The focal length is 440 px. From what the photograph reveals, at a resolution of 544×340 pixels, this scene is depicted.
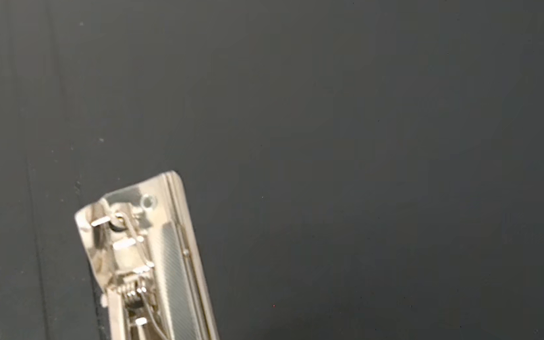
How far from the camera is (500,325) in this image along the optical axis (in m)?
0.13

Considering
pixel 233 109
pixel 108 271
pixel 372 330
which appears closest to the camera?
pixel 108 271

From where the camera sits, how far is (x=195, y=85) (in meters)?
0.15

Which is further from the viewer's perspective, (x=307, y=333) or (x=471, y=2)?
(x=471, y=2)

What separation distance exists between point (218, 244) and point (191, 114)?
0.139 feet

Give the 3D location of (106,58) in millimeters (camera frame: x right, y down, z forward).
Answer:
(-62, -39, 162)

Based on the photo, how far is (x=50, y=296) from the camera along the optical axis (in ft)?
0.43

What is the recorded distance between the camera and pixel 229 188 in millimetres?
143

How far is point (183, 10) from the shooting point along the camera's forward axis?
166mm

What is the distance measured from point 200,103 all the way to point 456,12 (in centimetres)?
7.8

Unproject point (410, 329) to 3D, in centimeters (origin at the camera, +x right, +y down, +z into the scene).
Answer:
(3.5, 4.0, 12.8)

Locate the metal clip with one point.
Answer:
[169, 323]

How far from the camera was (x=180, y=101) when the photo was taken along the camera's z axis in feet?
0.50

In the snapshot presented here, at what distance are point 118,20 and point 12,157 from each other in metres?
0.06

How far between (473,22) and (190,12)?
0.09m

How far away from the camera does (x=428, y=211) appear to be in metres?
0.14

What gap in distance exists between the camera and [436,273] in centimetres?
13.2

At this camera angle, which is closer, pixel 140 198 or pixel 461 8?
pixel 140 198
